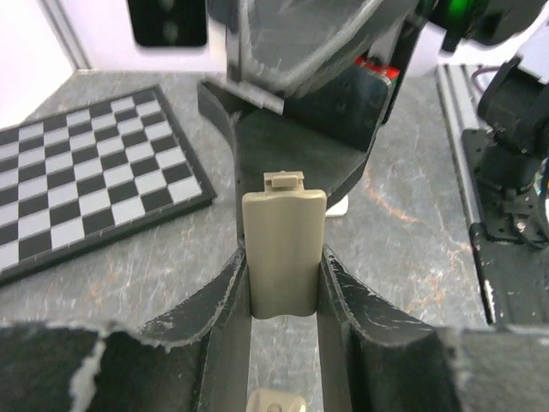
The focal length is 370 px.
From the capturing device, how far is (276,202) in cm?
10.7

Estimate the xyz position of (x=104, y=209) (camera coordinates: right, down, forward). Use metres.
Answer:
(-0.207, 0.004, 0.459)

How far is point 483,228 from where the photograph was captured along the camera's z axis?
410mm

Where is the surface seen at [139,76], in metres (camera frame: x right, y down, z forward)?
(-0.262, -0.251, 0.730)

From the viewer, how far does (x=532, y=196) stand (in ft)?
1.40

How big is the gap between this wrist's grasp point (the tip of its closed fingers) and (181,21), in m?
0.14

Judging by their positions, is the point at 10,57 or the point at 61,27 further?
the point at 61,27

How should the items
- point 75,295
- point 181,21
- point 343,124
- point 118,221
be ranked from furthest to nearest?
point 118,221, point 75,295, point 181,21, point 343,124

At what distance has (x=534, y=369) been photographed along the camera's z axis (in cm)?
3.1

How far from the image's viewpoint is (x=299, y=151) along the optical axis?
16.7cm

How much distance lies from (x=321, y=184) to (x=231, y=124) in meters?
0.06

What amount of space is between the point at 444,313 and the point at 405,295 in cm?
4.0

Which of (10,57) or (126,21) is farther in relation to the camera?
(126,21)

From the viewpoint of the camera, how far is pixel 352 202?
459mm

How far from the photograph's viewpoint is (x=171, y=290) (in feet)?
1.31

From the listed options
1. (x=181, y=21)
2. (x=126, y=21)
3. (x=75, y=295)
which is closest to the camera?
(x=181, y=21)

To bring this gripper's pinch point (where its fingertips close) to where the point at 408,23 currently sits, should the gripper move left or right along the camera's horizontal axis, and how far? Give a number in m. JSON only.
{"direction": "right", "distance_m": 0.051}

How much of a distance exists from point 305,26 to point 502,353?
0.08 meters

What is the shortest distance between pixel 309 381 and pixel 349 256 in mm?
140

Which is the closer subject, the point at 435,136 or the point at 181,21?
the point at 181,21

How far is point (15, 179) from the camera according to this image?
1.678ft

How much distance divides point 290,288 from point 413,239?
33.0cm

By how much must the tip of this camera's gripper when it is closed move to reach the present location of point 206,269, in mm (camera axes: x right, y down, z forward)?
(-79, 50, 263)

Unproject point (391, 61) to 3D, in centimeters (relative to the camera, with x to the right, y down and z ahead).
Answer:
(5.0, -6.2, 15.6)

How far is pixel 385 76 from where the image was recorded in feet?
0.49

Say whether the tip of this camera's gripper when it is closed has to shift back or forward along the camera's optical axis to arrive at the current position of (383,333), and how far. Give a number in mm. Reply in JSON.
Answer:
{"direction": "back", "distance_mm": 83}

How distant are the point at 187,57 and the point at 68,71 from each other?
254 mm
